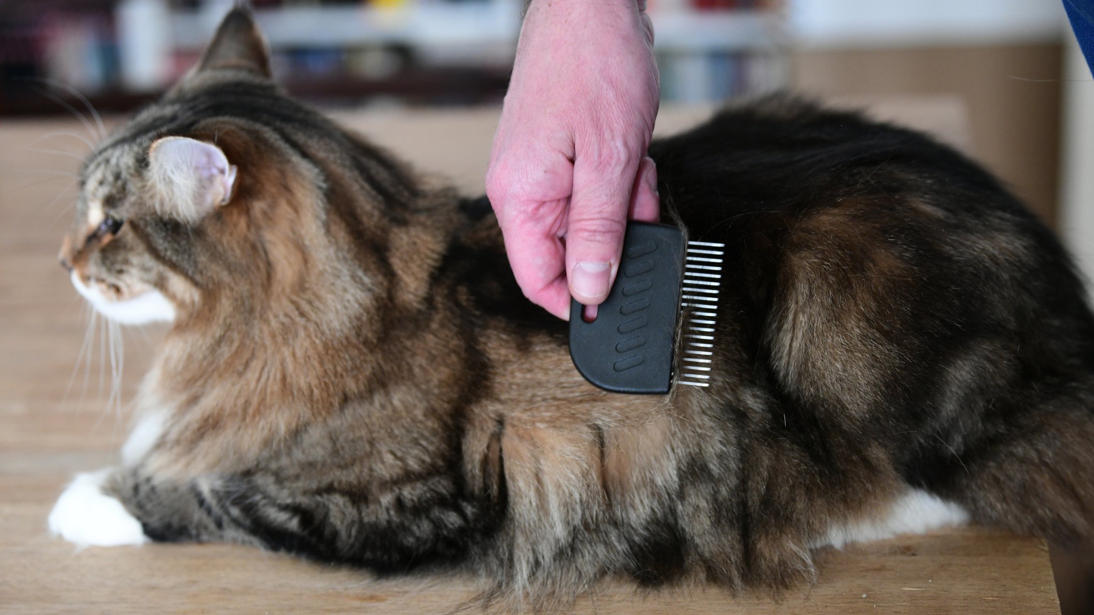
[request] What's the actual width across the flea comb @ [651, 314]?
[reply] About 6.4 cm.
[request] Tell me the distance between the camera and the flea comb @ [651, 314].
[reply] Estimated at 44.0 cm.
